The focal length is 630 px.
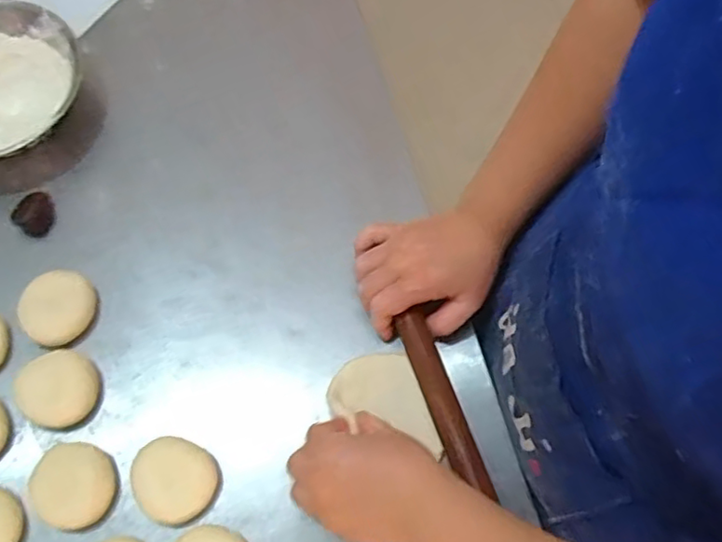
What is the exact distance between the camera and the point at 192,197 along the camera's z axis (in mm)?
614

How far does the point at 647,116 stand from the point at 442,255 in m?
0.291

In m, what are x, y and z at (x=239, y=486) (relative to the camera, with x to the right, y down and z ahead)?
(-0.099, 0.176, 0.505)

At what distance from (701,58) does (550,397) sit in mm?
262

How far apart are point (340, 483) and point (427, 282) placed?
0.179 meters

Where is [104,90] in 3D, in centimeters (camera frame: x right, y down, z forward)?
(-26.2, -18.4, 64.1)

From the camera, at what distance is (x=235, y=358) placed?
54.7cm

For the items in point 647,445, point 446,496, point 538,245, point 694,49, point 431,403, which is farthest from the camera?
point 431,403

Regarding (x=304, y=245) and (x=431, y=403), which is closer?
(x=431, y=403)

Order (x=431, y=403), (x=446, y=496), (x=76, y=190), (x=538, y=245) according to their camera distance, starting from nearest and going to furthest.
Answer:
(x=446, y=496)
(x=538, y=245)
(x=431, y=403)
(x=76, y=190)

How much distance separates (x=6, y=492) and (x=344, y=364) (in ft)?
0.978

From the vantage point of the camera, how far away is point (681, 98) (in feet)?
0.729

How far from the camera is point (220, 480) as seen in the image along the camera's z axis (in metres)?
0.506

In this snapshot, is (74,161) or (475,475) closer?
(475,475)

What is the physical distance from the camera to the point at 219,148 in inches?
25.92

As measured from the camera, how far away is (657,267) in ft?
0.755

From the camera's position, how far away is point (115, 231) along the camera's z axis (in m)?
0.597

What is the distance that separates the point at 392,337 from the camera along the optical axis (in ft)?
1.841

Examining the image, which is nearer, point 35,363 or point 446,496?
point 446,496

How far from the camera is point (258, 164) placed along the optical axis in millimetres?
663

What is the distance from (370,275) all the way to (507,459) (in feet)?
0.630

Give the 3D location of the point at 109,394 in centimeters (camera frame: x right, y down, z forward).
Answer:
(-21.9, 10.7, 53.6)

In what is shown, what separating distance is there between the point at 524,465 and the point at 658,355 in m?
0.296
